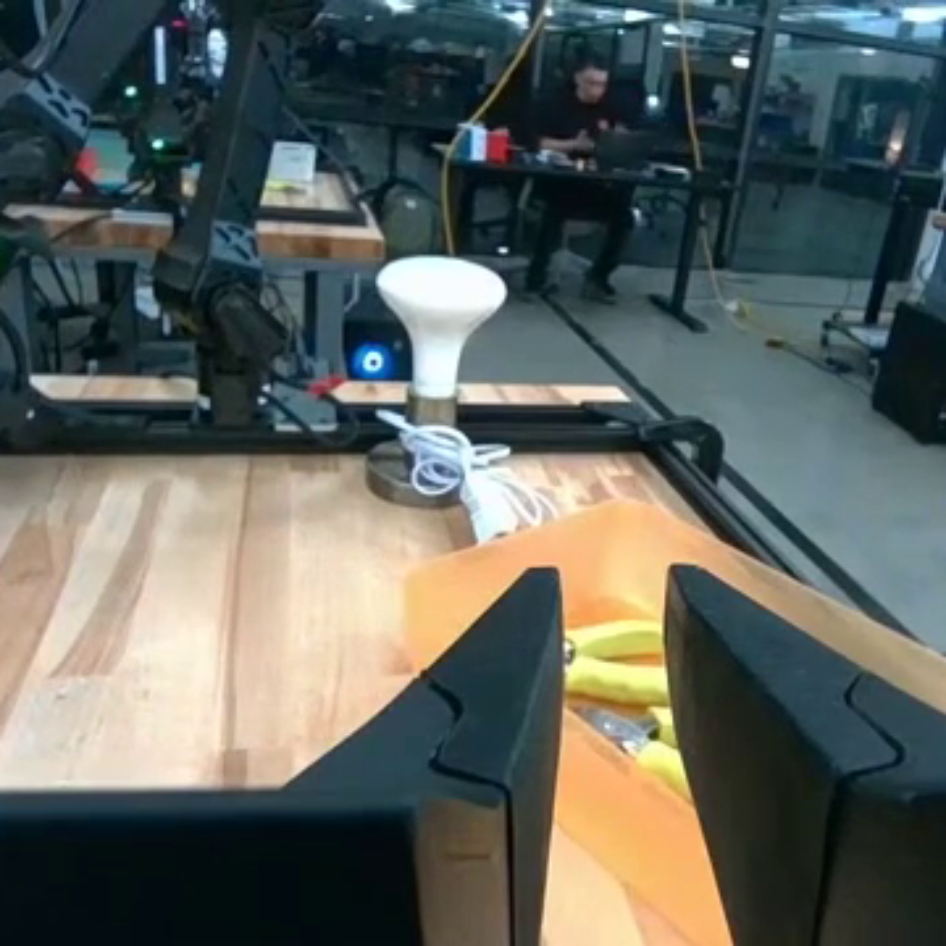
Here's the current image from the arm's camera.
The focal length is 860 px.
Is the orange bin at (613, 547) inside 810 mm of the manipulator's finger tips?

yep

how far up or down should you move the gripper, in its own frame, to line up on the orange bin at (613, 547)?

down 188 mm

